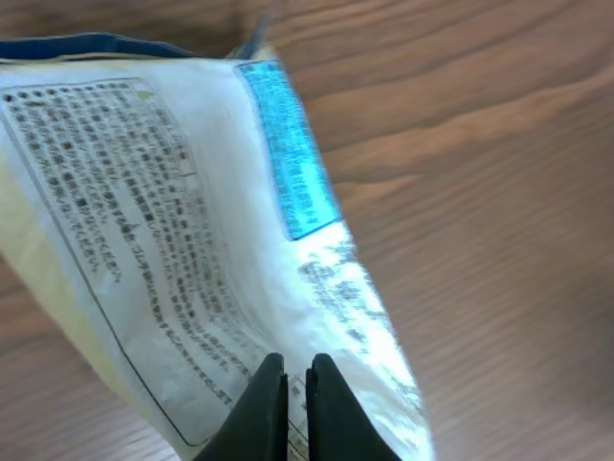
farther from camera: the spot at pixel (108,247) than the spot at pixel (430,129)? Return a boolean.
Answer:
false
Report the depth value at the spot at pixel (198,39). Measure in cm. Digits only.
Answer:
17.7
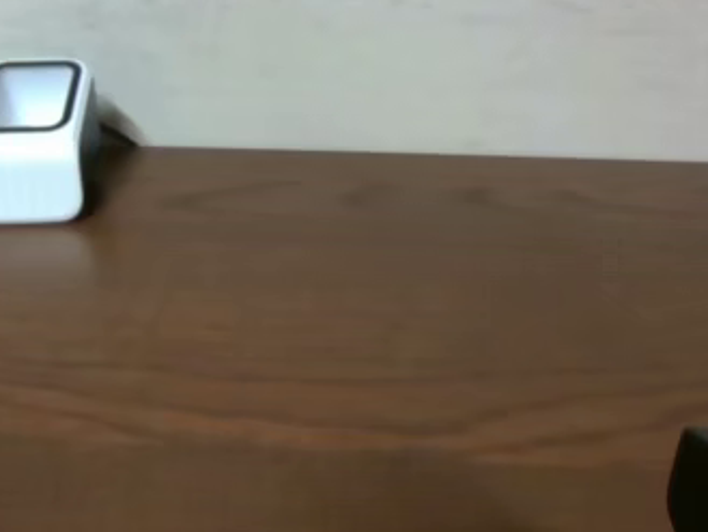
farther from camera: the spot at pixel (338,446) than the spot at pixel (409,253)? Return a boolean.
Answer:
false
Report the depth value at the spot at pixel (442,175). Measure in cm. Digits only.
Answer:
57.1
